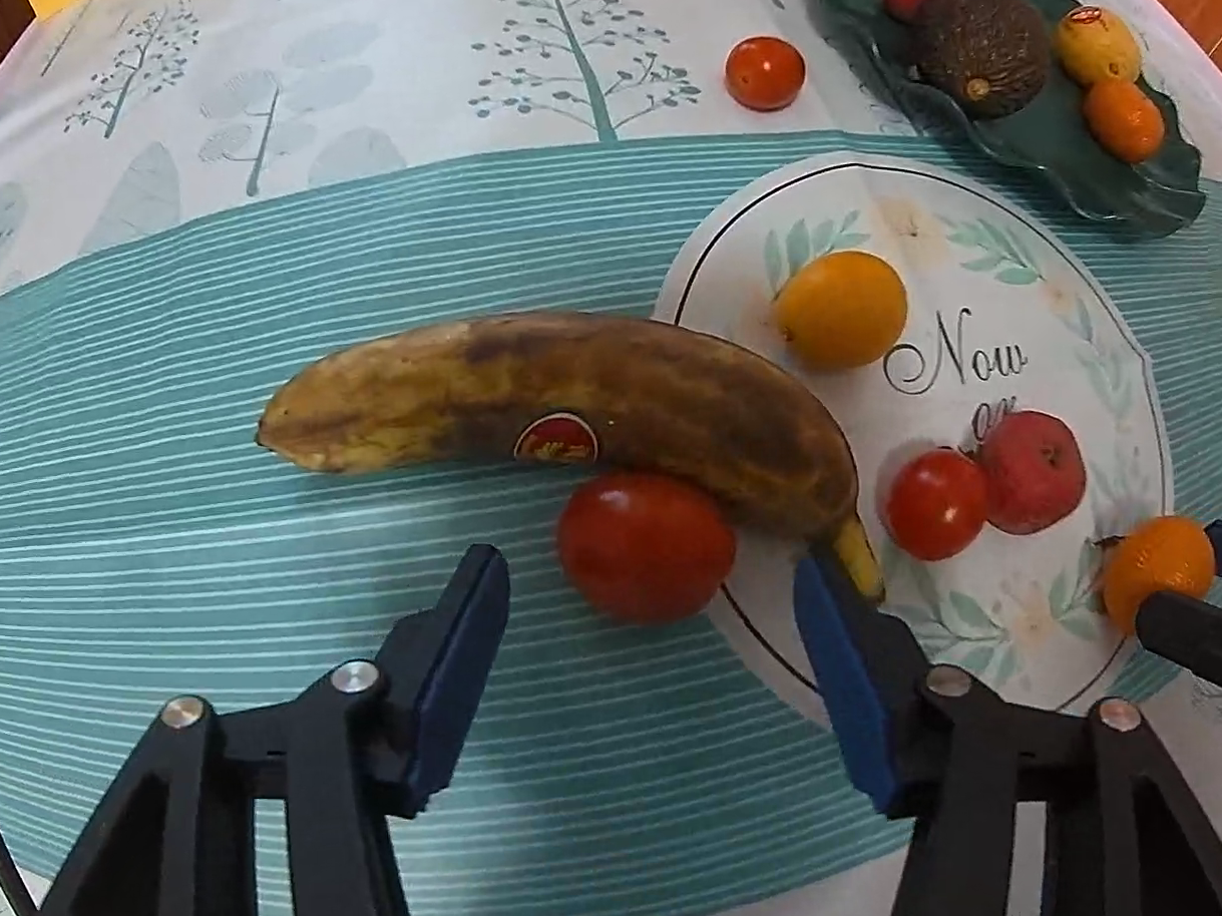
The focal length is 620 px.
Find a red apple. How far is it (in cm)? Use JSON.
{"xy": [1034, 472], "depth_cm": 13.5}
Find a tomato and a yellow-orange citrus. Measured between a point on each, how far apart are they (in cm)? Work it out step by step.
Tomato: at (645, 547), depth ~ 12.0 cm
Yellow-orange citrus: at (840, 309), depth ~ 14.7 cm
Gap in the image plane ~ 7.2 cm
Depth gap = 14.7 - 12.0 = 2.7 cm
Straight-line distance = sqrt(gap in the image plane**2 + depth gap**2) = sqrt(7.2**2 + 2.7**2) = 7.7 cm
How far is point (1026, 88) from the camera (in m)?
0.18
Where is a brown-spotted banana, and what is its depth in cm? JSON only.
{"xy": [567, 397], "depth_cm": 12.5}
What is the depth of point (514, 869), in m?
0.11
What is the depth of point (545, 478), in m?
0.15
